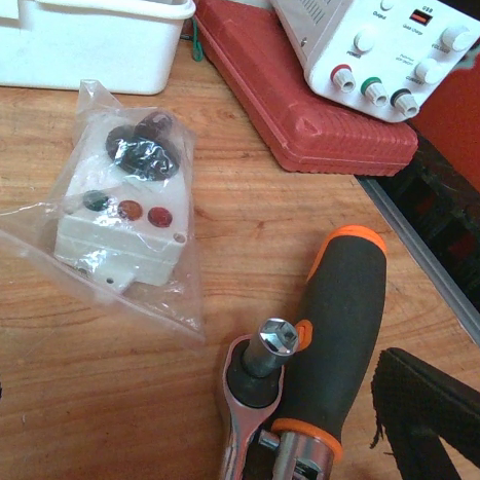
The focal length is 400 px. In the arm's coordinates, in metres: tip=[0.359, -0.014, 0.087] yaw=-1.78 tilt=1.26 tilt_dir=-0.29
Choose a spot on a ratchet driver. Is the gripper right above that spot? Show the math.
Ratchet driver: pixel (291, 379)
Going straight down, the gripper lands at: (140, 457)
Offset right in the picture ≈ 0.057 m
Offset up in the picture ≈ 0.029 m
Picture right, in the arm's axes = (cos(yaw), sin(yaw)) = (cos(-1.78), sin(-1.78)) = (-0.208, -0.978)
Picture up, in the arm's axes = (-sin(yaw), cos(yaw)) = (0.978, -0.208)
Move = offset right × picture right + offset up × picture up = 0.057 × (-0.208, -0.978) + 0.029 × (0.978, -0.208) = (0.017, -0.062) m
New position = tip + move = (0.359, -0.014) + (0.017, -0.062) = (0.376, -0.076) m
Distance to move = √(0.017² + (-0.062)²) = 0.064 m
Lined up (within 0.02 m)? 0.064 ≥ 0.02, so no
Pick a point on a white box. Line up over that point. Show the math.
White box: pixel (35, 37)
Going straight down, the gripper lands at: (140, 457)
Offset right in the picture ≈ -0.097 m
Offset up in the picture ≈ 0.229 m
Picture right, in the arm's axes = (cos(yaw), sin(yaw)) = (cos(-1.78), sin(-1.78)) = (-0.208, -0.978)
Picture up, in the arm's axes = (-sin(yaw), cos(yaw)) = (0.978, -0.208)
Move = offset right × picture right + offset up × picture up = -0.097 × (-0.208, -0.978) + 0.229 × (0.978, -0.208) = (0.244, 0.047) m
New position = tip + move = (0.359, -0.014) + (0.244, 0.047) = (0.603, 0.033) m
Distance to move = √(0.244² + 0.047²) = 0.248 m
Lined up before moving (within 0.02 m)? 0.248 ≥ 0.02, so no
